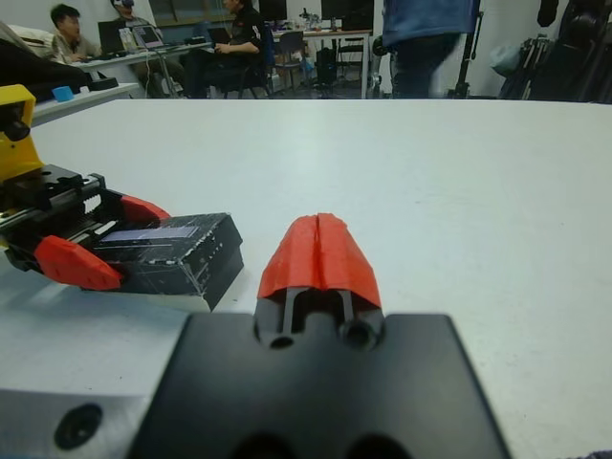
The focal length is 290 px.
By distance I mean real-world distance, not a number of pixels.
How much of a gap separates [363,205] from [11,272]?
30.5 centimetres

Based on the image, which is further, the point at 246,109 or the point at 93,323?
the point at 246,109

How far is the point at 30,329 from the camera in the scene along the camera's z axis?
0.178 m

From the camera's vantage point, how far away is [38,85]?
0.867 m

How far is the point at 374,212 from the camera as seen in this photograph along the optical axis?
0.266m

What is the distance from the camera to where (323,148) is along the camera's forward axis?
0.411m

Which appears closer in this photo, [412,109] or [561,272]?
[561,272]

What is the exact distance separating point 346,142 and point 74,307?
37.1 centimetres

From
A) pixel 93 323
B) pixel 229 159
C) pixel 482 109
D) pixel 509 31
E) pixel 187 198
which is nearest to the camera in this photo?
pixel 93 323

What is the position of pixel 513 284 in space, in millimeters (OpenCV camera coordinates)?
(127, 24, 182)

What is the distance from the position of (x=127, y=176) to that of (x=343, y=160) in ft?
0.934

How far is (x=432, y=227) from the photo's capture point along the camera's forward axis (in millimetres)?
240

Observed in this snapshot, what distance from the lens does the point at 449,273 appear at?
19.4cm

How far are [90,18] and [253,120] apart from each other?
3.170 m

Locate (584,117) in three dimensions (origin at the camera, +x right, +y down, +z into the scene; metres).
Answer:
(0.459, -0.222, 0.473)

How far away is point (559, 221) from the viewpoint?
0.237m

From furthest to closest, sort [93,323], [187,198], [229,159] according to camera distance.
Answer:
[229,159] > [187,198] > [93,323]

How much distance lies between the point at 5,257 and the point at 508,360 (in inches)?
15.17

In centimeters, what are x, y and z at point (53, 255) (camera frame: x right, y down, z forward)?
(-15.5, 0.5, 16.7)

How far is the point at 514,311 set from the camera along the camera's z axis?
16.5 centimetres

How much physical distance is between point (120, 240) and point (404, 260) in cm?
19.5

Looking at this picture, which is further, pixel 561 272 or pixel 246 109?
pixel 246 109

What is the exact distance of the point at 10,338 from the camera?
173mm
